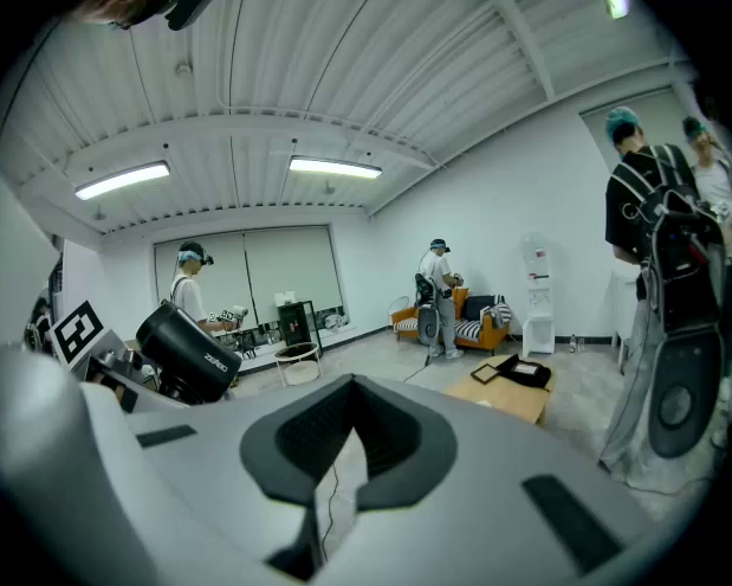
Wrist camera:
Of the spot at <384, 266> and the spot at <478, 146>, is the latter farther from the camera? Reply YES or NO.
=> NO.
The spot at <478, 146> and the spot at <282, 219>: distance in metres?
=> About 3.3 m, straight-line.
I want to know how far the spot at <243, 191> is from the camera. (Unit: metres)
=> That's 2.1 m.
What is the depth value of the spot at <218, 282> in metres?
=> Maybe 2.5 m.
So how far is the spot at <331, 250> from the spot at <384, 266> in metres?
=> approx 1.2 m
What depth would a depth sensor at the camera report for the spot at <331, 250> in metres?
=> Its depth is about 3.6 m.
